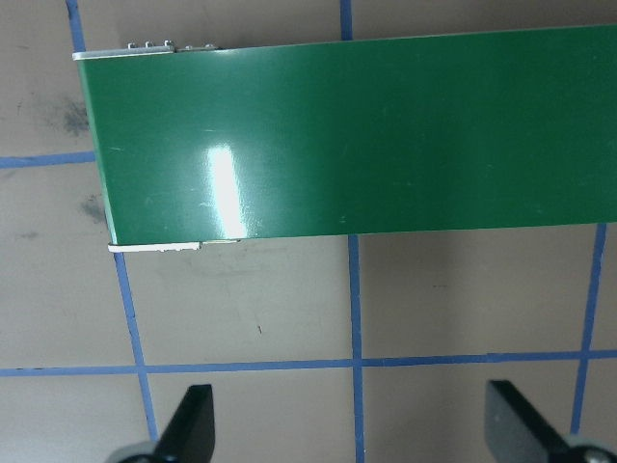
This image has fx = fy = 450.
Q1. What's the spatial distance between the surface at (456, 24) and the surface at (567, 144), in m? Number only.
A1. 0.140

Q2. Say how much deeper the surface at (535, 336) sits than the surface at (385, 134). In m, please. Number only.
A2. 0.116

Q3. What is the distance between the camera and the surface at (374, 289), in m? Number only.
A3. 0.461

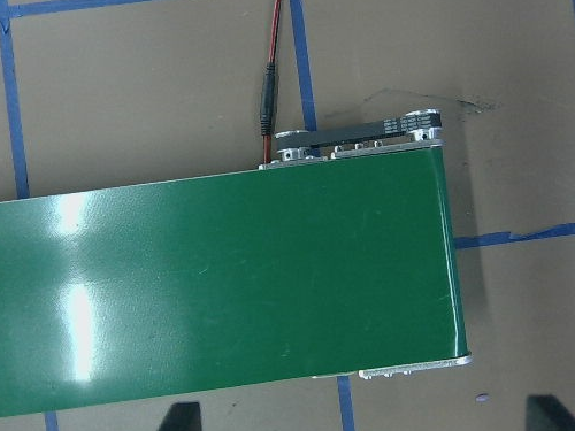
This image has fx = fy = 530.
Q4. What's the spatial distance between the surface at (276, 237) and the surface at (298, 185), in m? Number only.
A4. 0.040

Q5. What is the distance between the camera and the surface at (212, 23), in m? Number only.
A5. 0.447

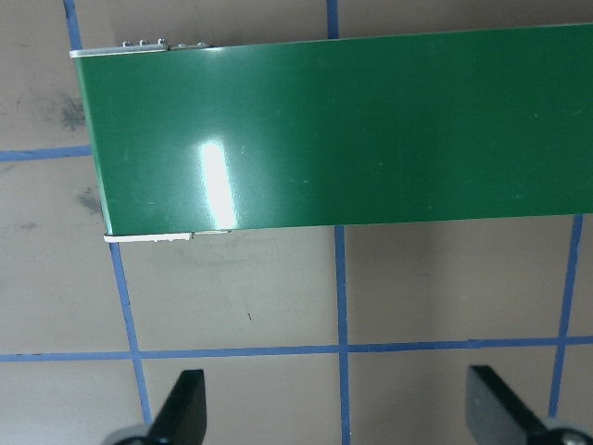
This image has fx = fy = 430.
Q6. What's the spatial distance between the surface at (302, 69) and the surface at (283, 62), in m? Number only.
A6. 0.016

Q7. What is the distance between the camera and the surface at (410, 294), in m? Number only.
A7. 0.464

